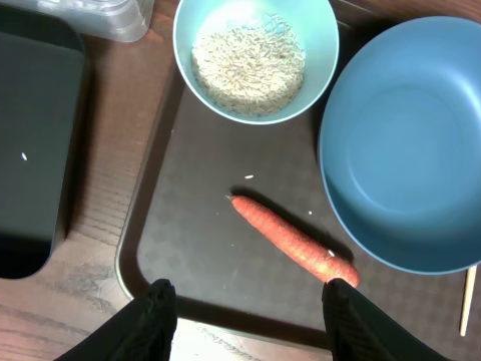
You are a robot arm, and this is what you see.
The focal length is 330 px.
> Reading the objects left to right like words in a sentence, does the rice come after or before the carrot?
before
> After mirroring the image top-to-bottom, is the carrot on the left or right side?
right
